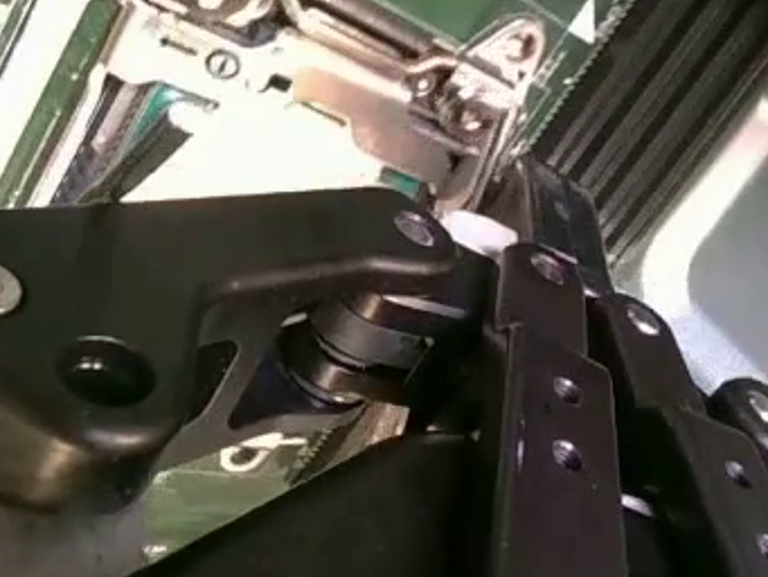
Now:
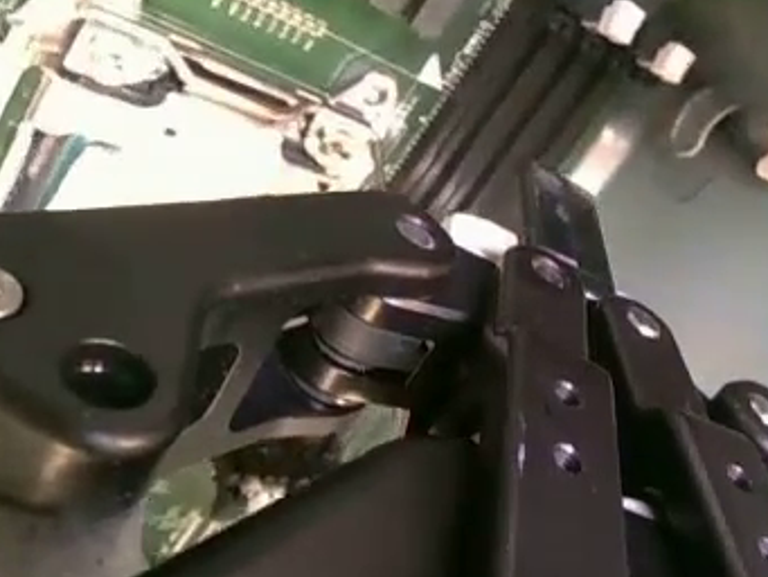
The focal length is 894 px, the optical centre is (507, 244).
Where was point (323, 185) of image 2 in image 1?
[451, 158]
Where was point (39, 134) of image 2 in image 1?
[114, 82]
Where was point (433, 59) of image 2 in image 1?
[589, 3]
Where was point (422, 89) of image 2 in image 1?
[571, 41]
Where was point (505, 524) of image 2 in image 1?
on the gripper
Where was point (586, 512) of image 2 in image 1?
on the gripper
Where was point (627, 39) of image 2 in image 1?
out of view
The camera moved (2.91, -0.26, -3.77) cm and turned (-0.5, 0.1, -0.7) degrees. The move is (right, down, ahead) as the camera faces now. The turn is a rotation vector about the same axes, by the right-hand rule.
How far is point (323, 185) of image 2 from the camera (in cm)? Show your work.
In image 1: (451, 158)
Lens distortion: small
With the camera's turn undone = (451, 158) rotated by (0.5, -0.1, 0.7) degrees = (450, 149)
Shift in x = 450 − 323 = 127 px
Pixels from centre = 450 − 507 = -57 px
Depth = (focal length × move right − pixels from centre × move ahead) / shift = (894 × 2.91 − (-57) × (-3.77)) / 127 = (2601.54 − 214.89) / 127 = 2386.65 / 127 = 18.8 cm
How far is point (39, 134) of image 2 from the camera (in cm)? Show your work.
In image 1: (114, 82)
Lens distortion: small
With the camera's turn undone = (114, 82) rotated by (0.5, -0.1, 0.7) degrees = (114, 69)
Shift in x = 114 − 39 = 75 px
Pixels from centre = 114 − 507 = -393 px
Depth = (focal length × move right − pixels from centre × move ahead) / shift = (894 × 2.91 − (-393) × (-3.77)) / 75 = (2601.54 − 1481.61) / 75 = 1119.93 / 75 = 14.9 cm
